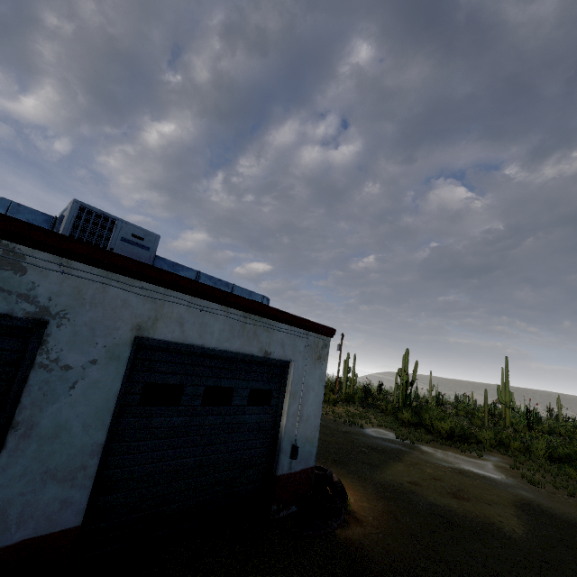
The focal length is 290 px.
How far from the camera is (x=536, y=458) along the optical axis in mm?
21578

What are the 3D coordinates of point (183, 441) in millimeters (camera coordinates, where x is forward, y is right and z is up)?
(4820, -1755, -2553)

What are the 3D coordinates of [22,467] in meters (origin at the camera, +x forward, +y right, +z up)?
(3.24, -2.99, -2.01)

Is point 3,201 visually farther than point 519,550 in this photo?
No

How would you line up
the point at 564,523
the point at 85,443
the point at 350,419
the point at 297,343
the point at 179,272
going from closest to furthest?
the point at 85,443 < the point at 179,272 < the point at 297,343 < the point at 564,523 < the point at 350,419

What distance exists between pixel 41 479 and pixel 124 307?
2.15 m

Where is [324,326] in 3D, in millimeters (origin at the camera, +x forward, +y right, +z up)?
(7539, 931, -1001)

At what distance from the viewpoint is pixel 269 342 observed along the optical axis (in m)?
6.16

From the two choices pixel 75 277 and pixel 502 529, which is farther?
pixel 502 529

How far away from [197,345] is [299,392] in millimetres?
3023

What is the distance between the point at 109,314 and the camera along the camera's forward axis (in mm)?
3951

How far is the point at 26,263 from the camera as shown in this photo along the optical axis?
132 inches

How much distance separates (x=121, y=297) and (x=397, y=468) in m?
13.2

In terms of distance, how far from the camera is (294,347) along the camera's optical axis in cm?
676

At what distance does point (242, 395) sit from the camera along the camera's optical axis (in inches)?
228

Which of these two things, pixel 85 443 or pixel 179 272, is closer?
pixel 85 443

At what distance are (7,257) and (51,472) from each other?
2563 mm

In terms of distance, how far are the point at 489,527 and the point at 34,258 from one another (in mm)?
11718

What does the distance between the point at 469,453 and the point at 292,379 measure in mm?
19297

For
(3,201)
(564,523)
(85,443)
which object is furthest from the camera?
(564,523)

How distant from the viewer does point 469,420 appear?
136ft

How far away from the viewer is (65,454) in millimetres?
3525

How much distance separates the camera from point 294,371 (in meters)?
6.72
